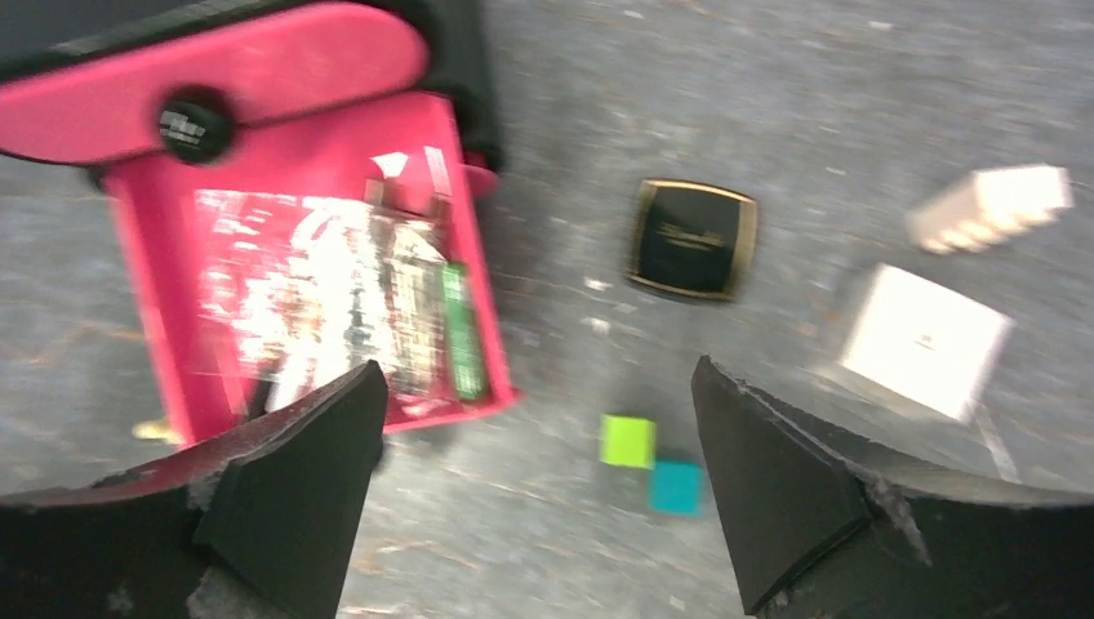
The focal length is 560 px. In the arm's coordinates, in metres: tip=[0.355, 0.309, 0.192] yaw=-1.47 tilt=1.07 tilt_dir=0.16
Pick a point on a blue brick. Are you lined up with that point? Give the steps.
Blue brick: at (677, 476)
Spot straight below the gripper: (578, 396)
Offset right in the picture ≈ 0.053 m
Offset up in the picture ≈ -0.043 m
Picture right, in the arm's axes = (cos(yaw), sin(yaw)) = (cos(-1.47), sin(-1.47)) = (0.101, -0.995)
Picture up, in the arm's axes = (-sin(yaw), cos(yaw)) = (0.995, 0.101)
Move = offset right · picture right + offset up · picture up = 0.053 · (0.101, -0.995) + (-0.043) · (0.995, 0.101) = (-0.037, -0.057) m
Target = tip + move = (0.355, 0.309) + (-0.037, -0.057) = (0.318, 0.252) m
Length of the move = √((-0.037)² + (-0.057)²) = 0.068 m
Lined up (within 0.02 m)? 0.068 ≥ 0.02, so no
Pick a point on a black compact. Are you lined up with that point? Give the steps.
Black compact: at (689, 261)
Spot straight below the gripper: (578, 396)
Offset right in the picture ≈ 0.065 m
Offset up in the picture ≈ 0.073 m
Picture right, in the arm's axes = (cos(yaw), sin(yaw)) = (cos(-1.47), sin(-1.47)) = (0.101, -0.995)
Picture up, in the arm's axes = (-sin(yaw), cos(yaw)) = (0.995, 0.101)
Move = offset right · picture right + offset up · picture up = 0.065 · (0.101, -0.995) + 0.073 · (0.995, 0.101) = (0.079, -0.057) m
Target = tip + move = (0.355, 0.309) + (0.079, -0.057) = (0.434, 0.252) m
Length of the move = √(0.079² + (-0.057)²) = 0.097 m
Lined up (within 0.02 m)? 0.097 ≥ 0.02, so no
